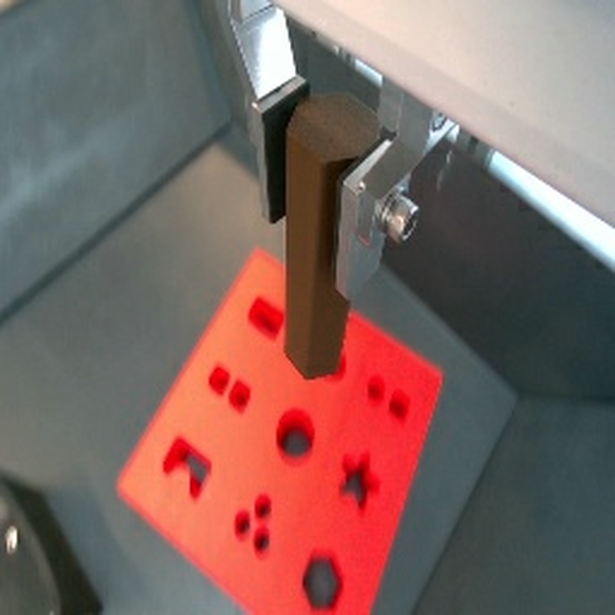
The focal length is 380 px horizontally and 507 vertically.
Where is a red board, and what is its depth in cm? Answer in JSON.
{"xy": [272, 481], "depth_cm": 34.0}
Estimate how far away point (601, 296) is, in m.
0.33
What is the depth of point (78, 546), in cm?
36.0
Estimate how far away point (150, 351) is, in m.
0.44
